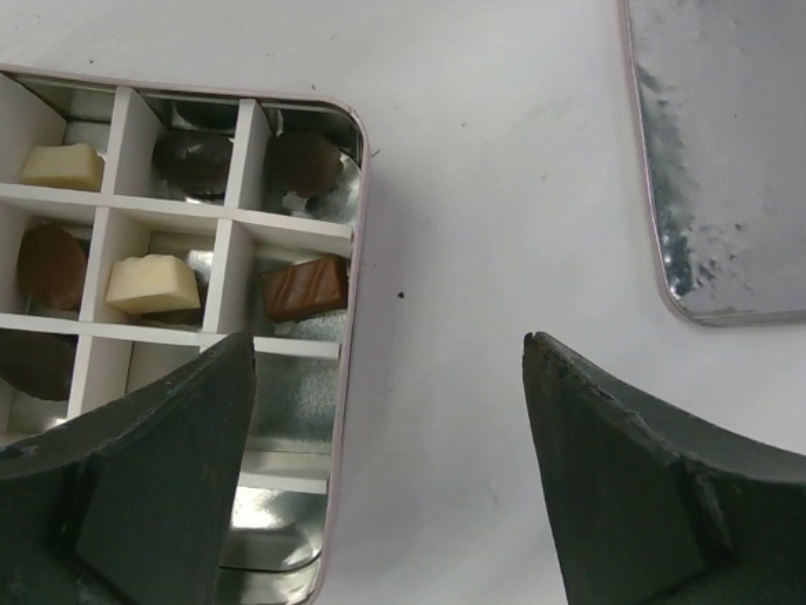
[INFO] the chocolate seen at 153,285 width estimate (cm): 2.1
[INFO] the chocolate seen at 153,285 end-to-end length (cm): 3.0
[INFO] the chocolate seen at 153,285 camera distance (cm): 21.2
